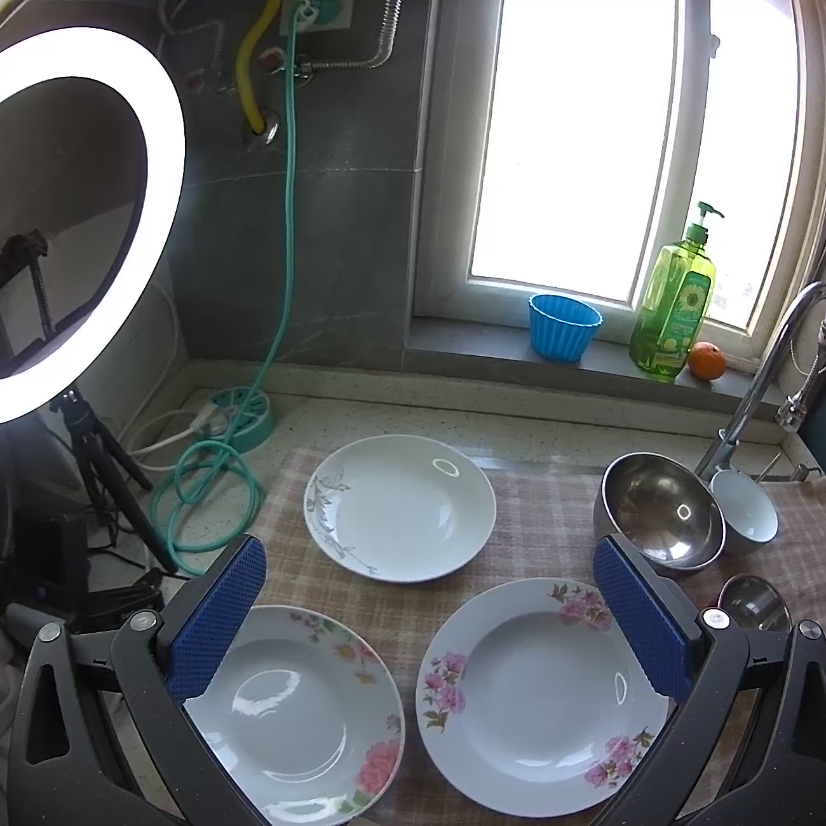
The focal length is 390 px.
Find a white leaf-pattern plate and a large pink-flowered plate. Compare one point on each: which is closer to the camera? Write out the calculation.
White leaf-pattern plate: at (400, 509), depth: about 38.2 cm
Large pink-flowered plate: at (538, 710), depth: about 23.0 cm
Comparison: 23.0 < 38.2
Closer: large pink-flowered plate
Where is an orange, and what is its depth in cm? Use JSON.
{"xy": [708, 363], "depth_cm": 52.9}
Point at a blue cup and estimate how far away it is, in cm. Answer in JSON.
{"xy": [563, 325], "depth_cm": 49.1}
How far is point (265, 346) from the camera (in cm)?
52.9
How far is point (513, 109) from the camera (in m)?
0.422
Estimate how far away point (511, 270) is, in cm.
59.5
